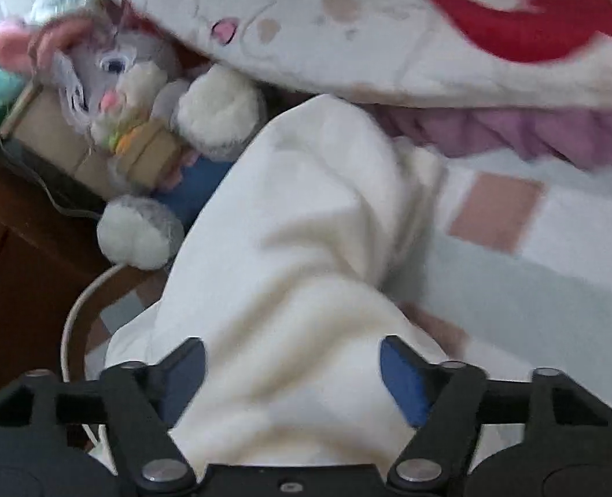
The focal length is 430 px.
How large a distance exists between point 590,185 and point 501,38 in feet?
0.413

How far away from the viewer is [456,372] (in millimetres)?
87

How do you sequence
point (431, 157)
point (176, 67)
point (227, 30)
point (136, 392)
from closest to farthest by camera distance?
point (136, 392)
point (431, 157)
point (227, 30)
point (176, 67)

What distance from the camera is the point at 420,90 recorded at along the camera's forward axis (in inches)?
13.64

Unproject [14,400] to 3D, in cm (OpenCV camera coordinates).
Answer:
(-6.0, 3.2, 7.0)

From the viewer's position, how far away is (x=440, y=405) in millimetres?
73

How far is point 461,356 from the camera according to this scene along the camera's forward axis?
0.853 ft

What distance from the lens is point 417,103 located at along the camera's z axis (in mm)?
362

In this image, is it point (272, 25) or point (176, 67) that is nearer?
point (272, 25)

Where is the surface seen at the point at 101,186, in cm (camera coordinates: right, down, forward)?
(-35.1, -10.7, 67.2)

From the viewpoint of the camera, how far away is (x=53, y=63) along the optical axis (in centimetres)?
49.0

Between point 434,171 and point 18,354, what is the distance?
0.568 metres

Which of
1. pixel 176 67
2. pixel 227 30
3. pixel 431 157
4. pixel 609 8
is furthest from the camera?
pixel 176 67

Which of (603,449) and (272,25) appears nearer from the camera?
(603,449)

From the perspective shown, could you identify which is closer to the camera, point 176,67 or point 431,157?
point 431,157

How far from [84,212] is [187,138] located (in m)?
0.300

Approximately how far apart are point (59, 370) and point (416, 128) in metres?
0.554

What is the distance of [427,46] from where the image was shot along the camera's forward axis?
0.323m

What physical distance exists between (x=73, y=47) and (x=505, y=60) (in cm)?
54.5

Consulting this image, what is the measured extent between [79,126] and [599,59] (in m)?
0.621

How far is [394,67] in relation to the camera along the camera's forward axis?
1.171 ft

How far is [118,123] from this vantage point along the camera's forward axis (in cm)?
52.1

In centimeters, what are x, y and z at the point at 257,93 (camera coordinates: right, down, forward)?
(-6.0, -19.4, 51.0)
